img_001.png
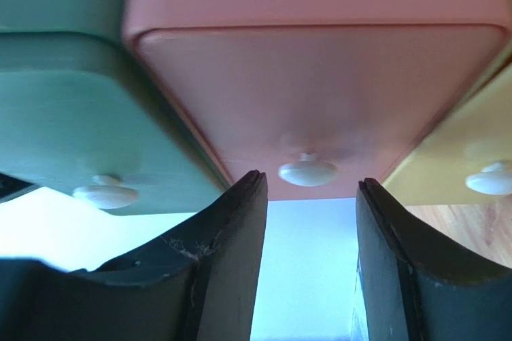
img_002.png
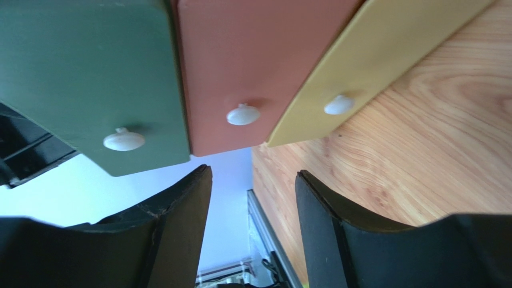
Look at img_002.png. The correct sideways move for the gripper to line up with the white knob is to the left.
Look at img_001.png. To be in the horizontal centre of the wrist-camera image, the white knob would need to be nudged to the left.
